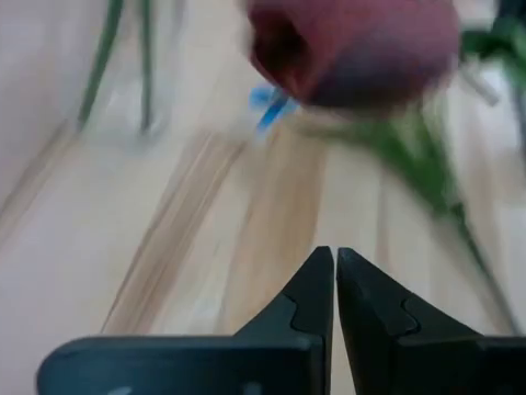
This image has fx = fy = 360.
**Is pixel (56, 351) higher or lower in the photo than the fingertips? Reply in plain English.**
Pixel (56, 351) is lower in the photo.

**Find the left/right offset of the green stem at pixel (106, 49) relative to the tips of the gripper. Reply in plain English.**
Compared with the fingertips, the green stem at pixel (106, 49) sits off to the side by 12.2 cm left.

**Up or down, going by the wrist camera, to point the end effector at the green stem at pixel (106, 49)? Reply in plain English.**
For the fingers to point right at the green stem at pixel (106, 49), the wrist-cam view says move up.

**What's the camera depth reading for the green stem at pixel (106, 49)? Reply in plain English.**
In camera coordinates, the green stem at pixel (106, 49) has a depth of 19.9 cm.

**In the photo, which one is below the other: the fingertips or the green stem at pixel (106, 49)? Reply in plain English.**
The fingertips appear below the green stem at pixel (106, 49) in the photo.

